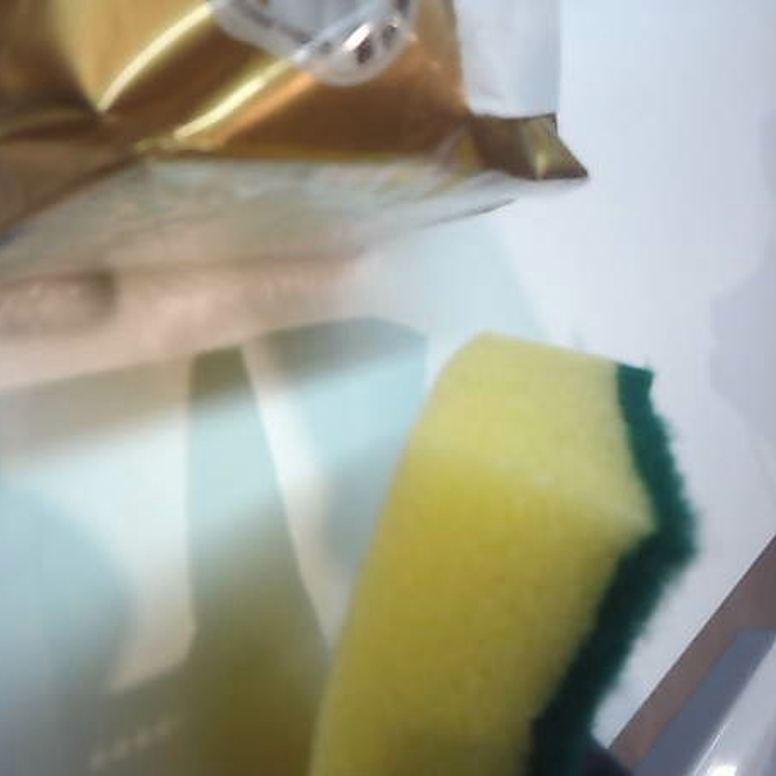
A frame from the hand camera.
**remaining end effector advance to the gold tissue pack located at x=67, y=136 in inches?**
Roughly 0.4 inches.

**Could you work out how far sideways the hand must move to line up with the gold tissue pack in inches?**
Left by 0.5 inches.

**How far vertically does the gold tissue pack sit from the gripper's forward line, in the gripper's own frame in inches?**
Up by 2.6 inches.

